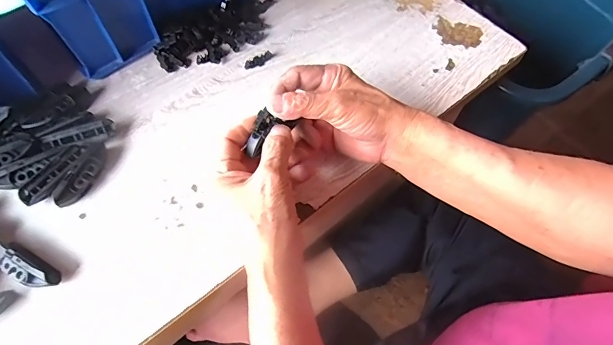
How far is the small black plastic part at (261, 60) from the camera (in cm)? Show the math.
Opposite edges: (244, 67), (274, 54)
Physical size ≈ 3.9 cm
Apparent size = √((274 - 244)² + (67 - 54)²) = 33 px
Focal length ≈ 400 px
Distance = focal length · physical size / apparent size = 400 · 3.9 / 33 = 47.3 cm
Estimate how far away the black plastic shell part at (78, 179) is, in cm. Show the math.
Opposite edges: (104, 146), (57, 206)
Physical size ≈ 7.5 cm
Apparent size = √((104 - 57)² + (206 - 146)²) = 76 px
Distance = focal length · physical size / apparent size = 400 · 7.5 / 76 = 39.5 cm
